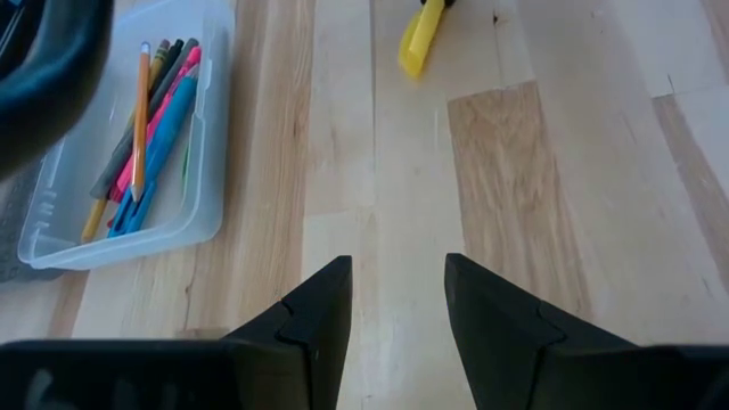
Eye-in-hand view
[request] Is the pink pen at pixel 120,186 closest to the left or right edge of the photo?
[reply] left
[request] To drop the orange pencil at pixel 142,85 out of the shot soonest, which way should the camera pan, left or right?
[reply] right
